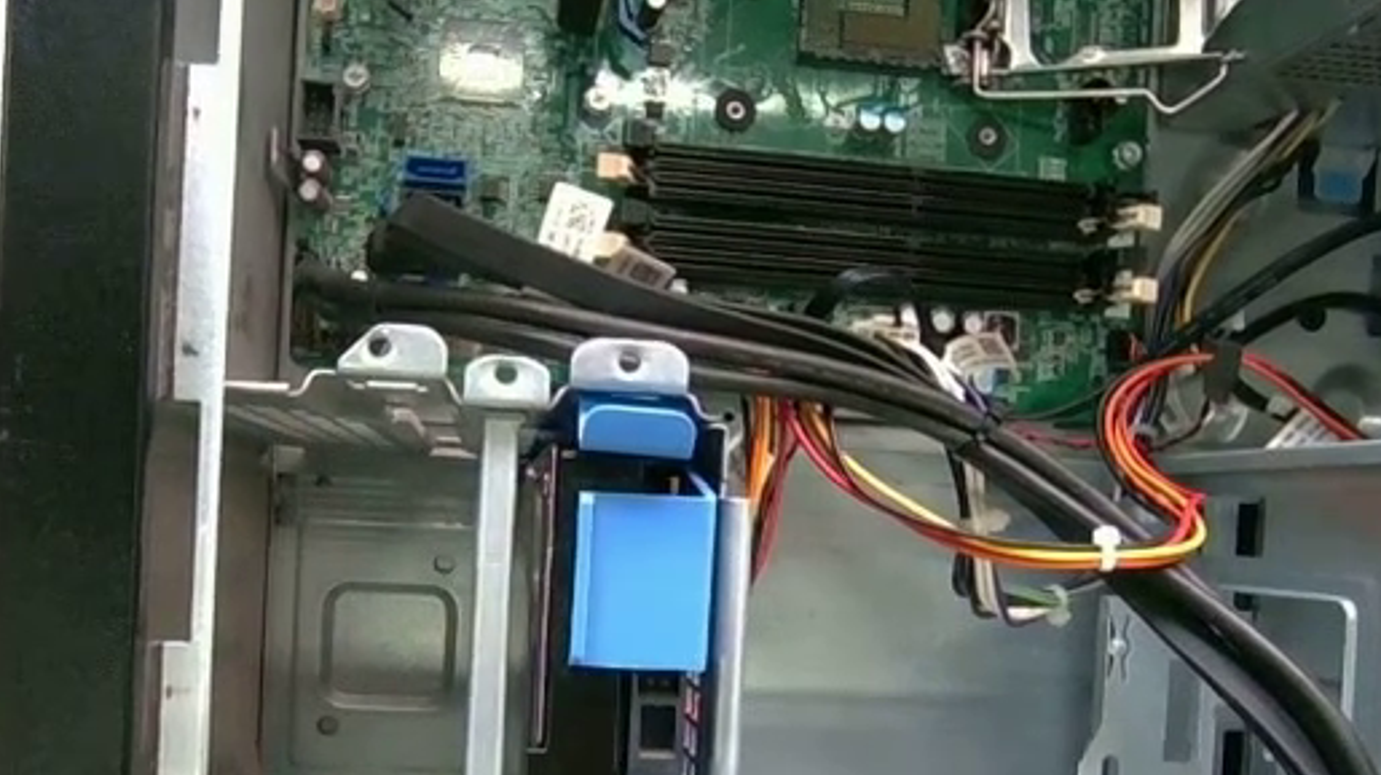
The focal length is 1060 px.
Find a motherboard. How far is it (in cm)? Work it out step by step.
Pixel: (679, 81)
Opposite edges: (296, 147), (1143, 147)
Apparent span = 1143 - 296 = 847 px
Physical span ≈ 24.3 cm
Distance = focal length × physical span / apparent span = 1060 × 24.3 / 847 = 30.4 cm
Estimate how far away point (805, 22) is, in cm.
29.9
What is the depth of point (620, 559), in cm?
15.6
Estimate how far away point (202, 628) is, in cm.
14.2
